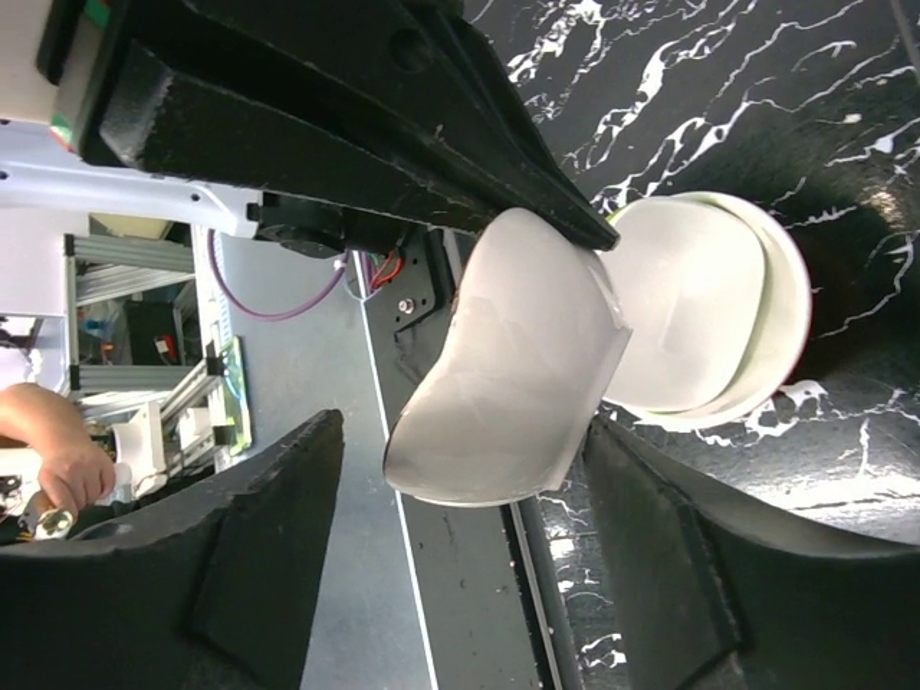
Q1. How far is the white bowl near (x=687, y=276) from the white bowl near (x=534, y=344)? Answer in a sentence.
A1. The real-world distance between the white bowl near (x=687, y=276) and the white bowl near (x=534, y=344) is approximately 17.6 centimeters.

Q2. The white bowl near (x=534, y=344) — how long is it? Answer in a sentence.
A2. The object referred to as the white bowl near (x=534, y=344) is roughly 7.2 centimeters long.

